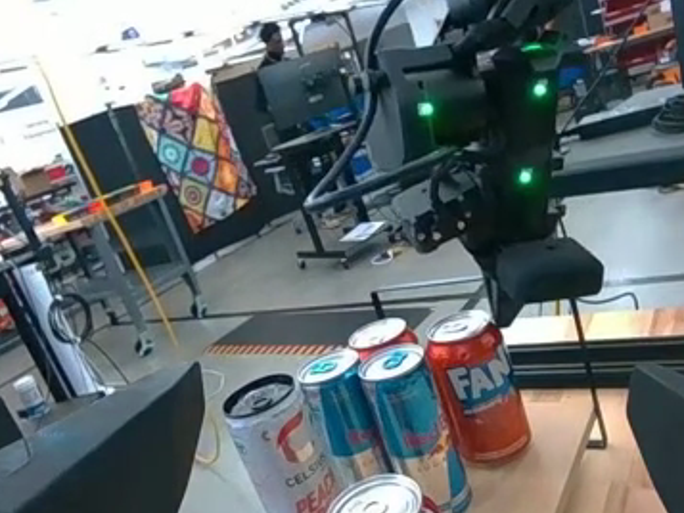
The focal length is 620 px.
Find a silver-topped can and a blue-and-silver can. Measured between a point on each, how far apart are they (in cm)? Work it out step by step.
Silver-topped can: at (282, 446), depth ≈ 41.7 cm
Blue-and-silver can: at (397, 379), depth ≈ 44.6 cm
Difference across the image ≈ 8.9 cm
Depth difference = 44.6 − 41.7 = 2.9 cm
Total distance = √(difference across the image² + depth difference²) = √(8.9² + 2.9²) = 9.4 cm
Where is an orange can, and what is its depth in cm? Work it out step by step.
Location: (464, 351)
Edges: (454, 317), (502, 460)
Apparent span = √((502 − 454)² + (460 − 317)²) = 151 px
True span ≈ 12.8 cm
Distance from the camera = focal length × true span / apparent span = 620 × 12.8 / 151 = 52.6 cm
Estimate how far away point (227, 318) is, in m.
4.31
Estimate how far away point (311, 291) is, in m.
4.24
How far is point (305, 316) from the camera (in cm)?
383.3
